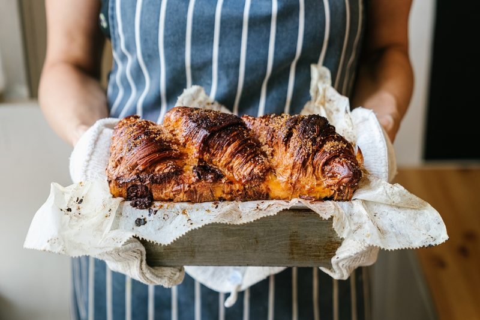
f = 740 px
Looking at this photo, would you say the croissant loaf at (231, 159) is nearer to the camera than pixel (395, 12)?
a: Yes
b: No
=> a: Yes
Looking at this photo, would you say pixel (51, 3) is nearer to the camera than pixel (378, 136)?
a: No
b: Yes
=> a: No
Quick sanity check: pixel (258, 44) more than 100 cm out from the camera?
a: No
b: Yes
=> a: No
Estimate the real-world distance between pixel (378, 136) and the croissant loaf at (231, 159).
a: 8.1 cm
b: 15.4 cm
=> b: 15.4 cm
What's the spatial distance between pixel (395, 12) and pixel (51, 3)?
a: 232.8 cm
b: 131.1 cm
c: 73.9 cm
d: 41.6 cm
=> d: 41.6 cm
